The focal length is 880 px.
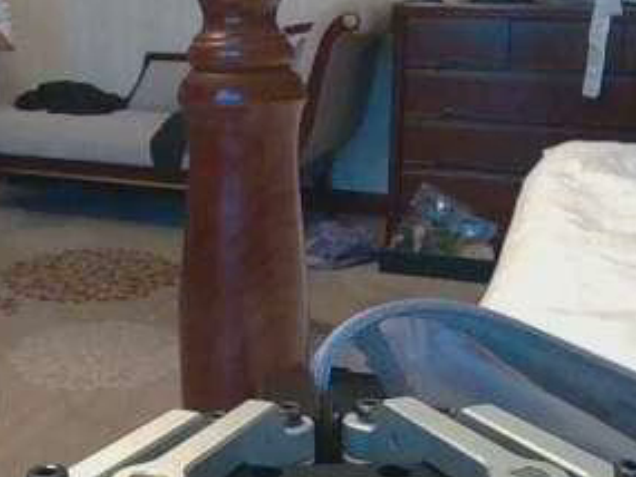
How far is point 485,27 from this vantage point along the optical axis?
118.13 inches

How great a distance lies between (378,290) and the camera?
2822mm

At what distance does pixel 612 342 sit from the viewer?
68.5 centimetres

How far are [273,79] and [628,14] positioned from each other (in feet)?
8.432

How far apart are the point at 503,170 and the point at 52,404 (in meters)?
1.808

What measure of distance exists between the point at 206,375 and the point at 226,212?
121 mm

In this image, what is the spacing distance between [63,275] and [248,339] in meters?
2.332

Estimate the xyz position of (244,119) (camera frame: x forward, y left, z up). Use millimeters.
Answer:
(591, 50, 81)

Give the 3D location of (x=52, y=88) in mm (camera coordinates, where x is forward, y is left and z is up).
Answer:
(3904, 1208, 685)

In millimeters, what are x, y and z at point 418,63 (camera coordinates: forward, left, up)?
(3095, -351, 619)

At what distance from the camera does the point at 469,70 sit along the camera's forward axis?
10.019 feet

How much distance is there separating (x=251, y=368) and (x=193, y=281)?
0.075m

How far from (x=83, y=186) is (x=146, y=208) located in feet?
1.388

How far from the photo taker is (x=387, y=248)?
10.209ft

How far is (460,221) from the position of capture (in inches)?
122.53

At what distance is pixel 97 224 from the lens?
3.428m

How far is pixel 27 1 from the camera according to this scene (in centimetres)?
399.8

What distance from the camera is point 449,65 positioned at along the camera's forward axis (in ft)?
10.066
